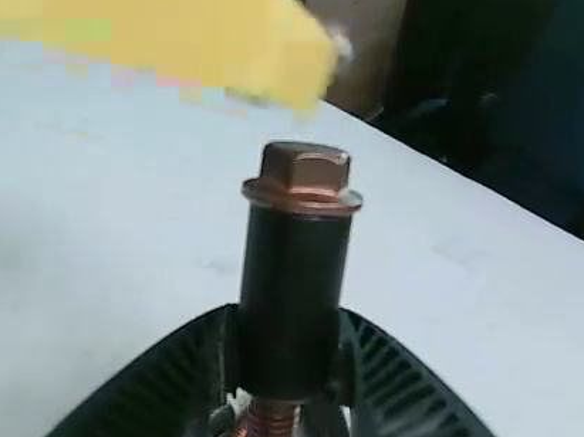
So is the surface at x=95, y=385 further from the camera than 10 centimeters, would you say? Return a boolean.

True

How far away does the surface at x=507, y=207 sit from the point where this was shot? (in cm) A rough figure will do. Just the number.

45

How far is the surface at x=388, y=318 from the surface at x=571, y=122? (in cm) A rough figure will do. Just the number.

22

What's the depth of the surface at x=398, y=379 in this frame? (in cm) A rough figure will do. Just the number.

10

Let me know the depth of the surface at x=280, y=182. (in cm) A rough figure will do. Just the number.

11

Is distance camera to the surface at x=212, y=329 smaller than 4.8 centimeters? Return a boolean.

False

